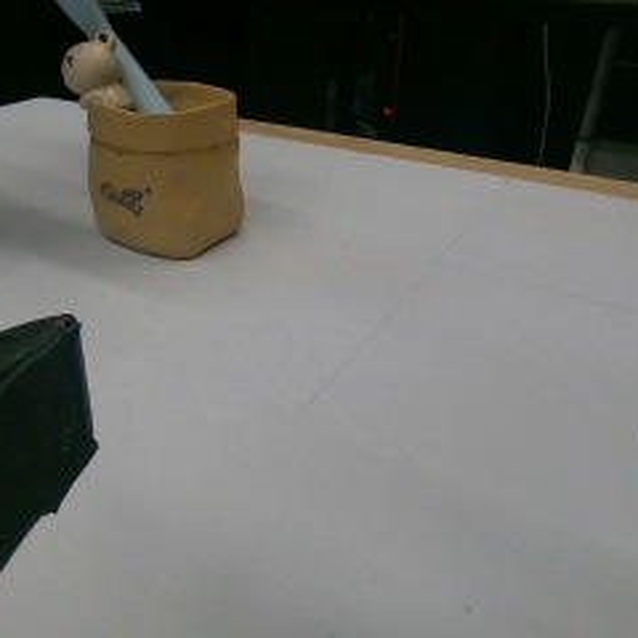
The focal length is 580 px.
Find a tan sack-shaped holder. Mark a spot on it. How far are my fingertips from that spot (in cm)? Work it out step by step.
Where the fingertips would meet: pixel (369, 352), depth ≈ 11.2 cm
Tan sack-shaped holder: pixel (160, 166), depth ≈ 28.1 cm
Ahead = object depth − fingertip depth = 28.1 − 11.2 = 16.9 cm
Right of the fingertips ≈ -8.8 cm
Down from the fingertips ≈ -8.1 cm
Straight-line distance = √(ahead² + right² + down²) = √(16.9² + (-8.8)² + (-8.1)²) = 20.7 cm
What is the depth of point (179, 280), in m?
0.289
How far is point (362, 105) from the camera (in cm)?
189.7
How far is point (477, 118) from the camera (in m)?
1.662
